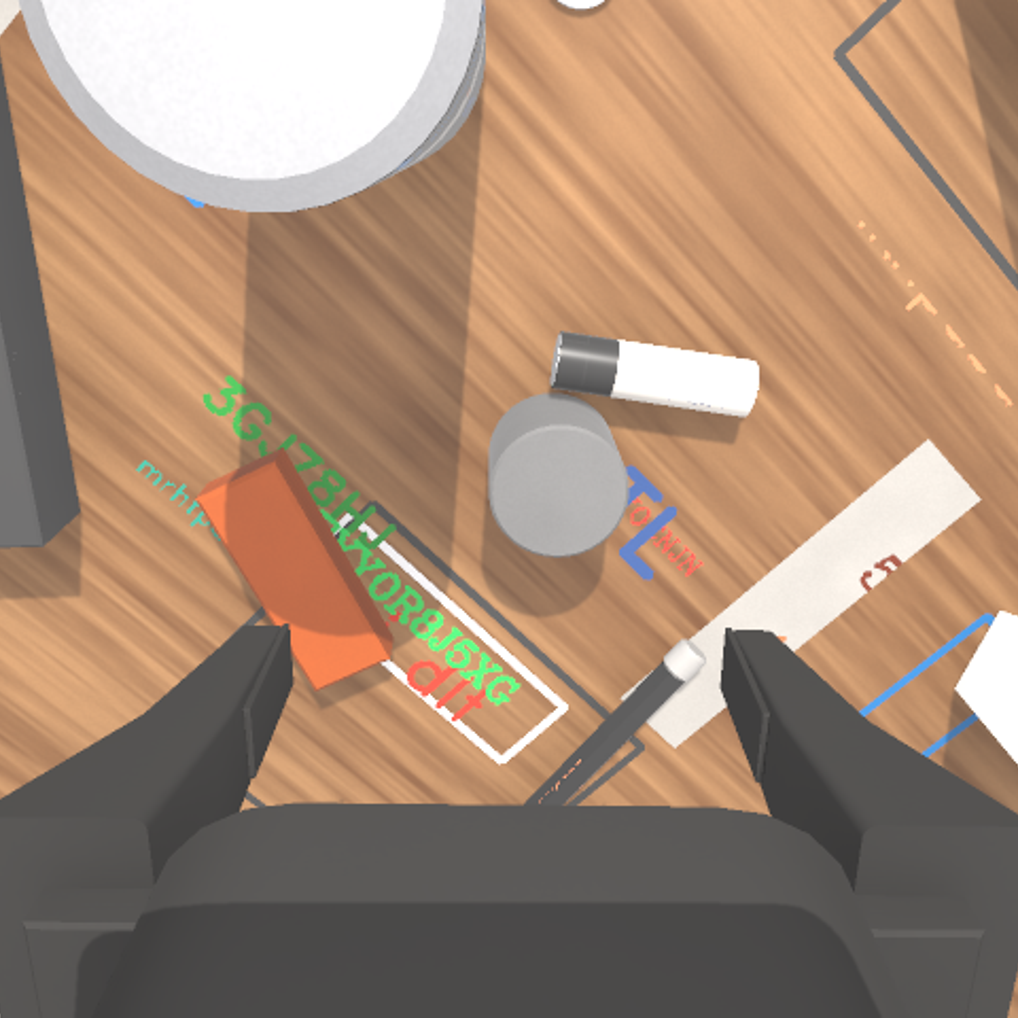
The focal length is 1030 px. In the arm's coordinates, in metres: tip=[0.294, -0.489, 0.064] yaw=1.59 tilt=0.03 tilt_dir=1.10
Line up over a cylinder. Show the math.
Cylinder: pixel (556, 476)
Where the gripper would land: (501, 501)
Error right in the image ≈ 0.013 m
Error up in the image ≈ 0.006 m
Image right, in the arm's axes = (cos(yaw), sin(yaw)) = (cos(1.59), sin(1.59)) = (-0.019, 1.000)
Image up, in the arm's axes = (-sin(yaw), cos(yaw)) = (-1.000, -0.019)
Move = error right × image right + error up × image up = 0.013 × (-0.019, 1.000) + 0.006 × (-1.000, -0.019) = (-0.006, 0.013) m
New position = tip + move = (0.294, -0.489) + (-0.006, 0.013) = (0.288, -0.476) m
Length of the move = √((-0.006)² + 0.013²) = 0.014 m
Lined up before the move (within 0.02 m)? 0.014 < 0.02, so yes
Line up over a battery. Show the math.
Battery: pixel (654, 374)
Where the gripper would land: (501, 501)
Error right in the image ≈ 0.038 m
Error up in the image ≈ 0.026 m
Image right, in the arm's axes = (cos(yaw), sin(yaw)) = (cos(1.59), sin(1.59)) = (-0.019, 1.000)
Image up, in the arm's axes = (-sin(yaw), cos(yaw)) = (-1.000, -0.019)
Move = error right × image right + error up × image up = 0.038 × (-0.019, 1.000) + 0.026 × (-1.000, -0.019) = (-0.027, 0.038) m
New position = tip + move = (0.294, -0.489) + (-0.027, 0.038) = (0.267, -0.451) m
Length of the move = √((-0.027)² + 0.038²) = 0.047 m
Lined up before the move (within 0.02 m)? 0.047 ≥ 0.02, so no
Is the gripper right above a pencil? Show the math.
Pencil: pixel (620, 726)
Where the gripper would land: (501, 501)
Error right in the image ≈ 0.035 m
Error up in the image ≈ -0.077 m
Image right, in the arm's axes = (cos(yaw), sin(yaw)) = (cos(1.59), sin(1.59)) = (-0.019, 1.000)
Image up, in the arm's axes = (-sin(yaw), cos(yaw)) = (-1.000, -0.019)
Move = error right × image right + error up × image up = 0.035 × (-0.019, 1.000) + (-0.077) × (-1.000, -0.019) = (0.076, 0.036) m
New position = tip + move = (0.294, -0.489) + (0.076, 0.036) = (0.370, -0.453) m
Length of the move = √(0.076² + 0.036²) = 0.084 m
Lined up (within 0.02 m)? 0.084 ≥ 0.02, so no
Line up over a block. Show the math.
Block: pixel (297, 569)
Where the gripper would land: (501, 501)
Error right in the image ≈ -0.052 m
Error up in the image ≈ -0.025 m
Image right, in the arm's axes = (cos(yaw), sin(yaw)) = (cos(1.59), sin(1.59)) = (-0.019, 1.000)
Image up, in the arm's axes = (-sin(yaw), cos(yaw)) = (-1.000, -0.019)
Move = error right × image right + error up × image up = -0.052 × (-0.019, 1.000) + (-0.025) × (-1.000, -0.019) = (0.026, -0.052) m
New position = tip + move = (0.294, -0.489) + (0.026, -0.052) = (0.320, -0.541) m
Length of the move = √(0.026² + (-0.052)²) = 0.058 m
Lined up before the move (within 0.02 m)? 0.058 ≥ 0.02, so no
